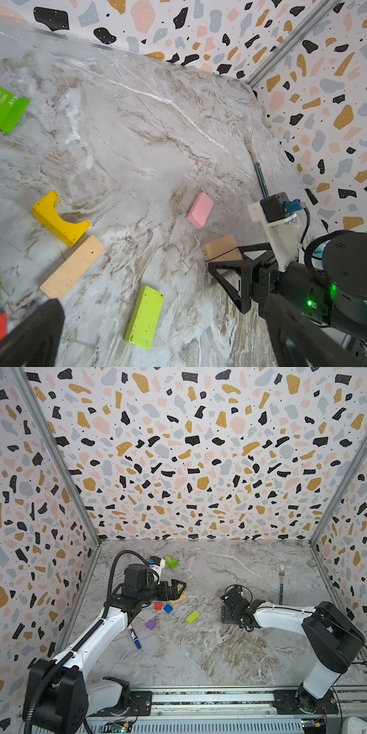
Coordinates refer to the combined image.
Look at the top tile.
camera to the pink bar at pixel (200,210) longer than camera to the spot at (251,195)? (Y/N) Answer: N.
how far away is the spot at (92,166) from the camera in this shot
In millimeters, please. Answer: About 299 mm.
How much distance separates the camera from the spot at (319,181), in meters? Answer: About 0.724 m.
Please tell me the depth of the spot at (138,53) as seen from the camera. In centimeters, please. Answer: About 51.0 cm.
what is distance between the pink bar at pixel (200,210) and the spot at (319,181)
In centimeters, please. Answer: About 55.0 cm.
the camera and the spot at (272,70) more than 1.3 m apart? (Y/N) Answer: N.
